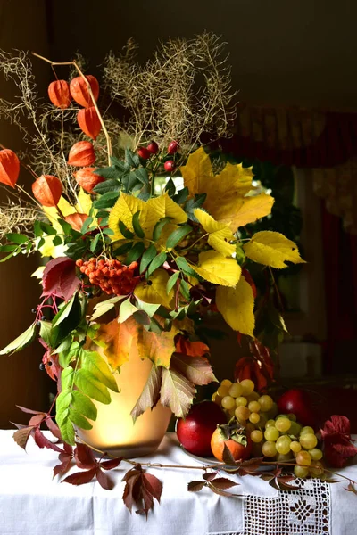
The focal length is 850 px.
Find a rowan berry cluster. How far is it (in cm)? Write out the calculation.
Location: (110, 275)
Endpoints: (76, 264), (136, 283)
Apparent size = √((136 - 76)² + (283 - 264)²) = 63 px
Physical size ≈ 8.6 cm
Depth = focal length · physical size / apparent size = 850 · 8.6 / 63 = 116.0 cm
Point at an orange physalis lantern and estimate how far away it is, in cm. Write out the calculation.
Location: (83, 90)
Endpoints: (80, 76), (86, 107)
Apparent size = √((86 - 80)² + (107 - 76)²) = 32 px
Physical size ≈ 4.9 cm
Depth = focal length · physical size / apparent size = 850 · 4.9 / 32 = 130.2 cm
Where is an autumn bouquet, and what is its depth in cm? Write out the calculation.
Location: (132, 230)
Endpoints: (128, 476), (132, 45)
Apparent size = √((132 - 128)² + (476 - 45)²) = 431 px
Physical size ≈ 62.6 cm
Depth = focal length · physical size / apparent size = 850 · 62.6 / 431 = 123.5 cm
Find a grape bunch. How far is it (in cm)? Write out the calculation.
Location: (270, 427)
Endpoints: (220, 384), (321, 470)
Apparent size = √((321 - 220)² + (470 - 384)²) = 133 px
Physical size ≈ 18.9 cm
Depth = focal length · physical size / apparent size = 850 · 18.9 / 133 = 120.8 cm
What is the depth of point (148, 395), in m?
1.175
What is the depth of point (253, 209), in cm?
123.4
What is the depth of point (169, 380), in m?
1.168
